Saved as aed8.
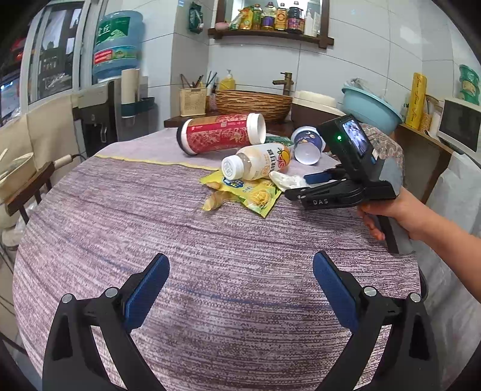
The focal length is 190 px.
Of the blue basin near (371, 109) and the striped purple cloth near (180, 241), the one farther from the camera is the blue basin.
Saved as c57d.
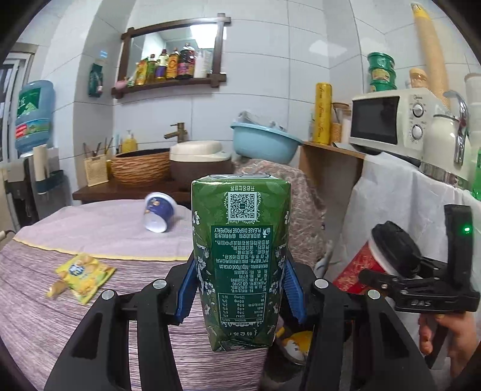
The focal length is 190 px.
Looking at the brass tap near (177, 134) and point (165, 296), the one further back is the brass tap near (177, 134).
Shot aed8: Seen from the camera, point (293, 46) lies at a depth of 0.79 metres.
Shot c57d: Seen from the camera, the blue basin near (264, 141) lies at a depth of 0.72 metres.
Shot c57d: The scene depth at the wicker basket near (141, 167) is 0.69 metres.
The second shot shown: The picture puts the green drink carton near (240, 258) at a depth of 0.09 metres.
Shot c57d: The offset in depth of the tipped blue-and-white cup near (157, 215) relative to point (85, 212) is -0.06 metres.
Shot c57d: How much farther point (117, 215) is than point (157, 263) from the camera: 0.15 metres.
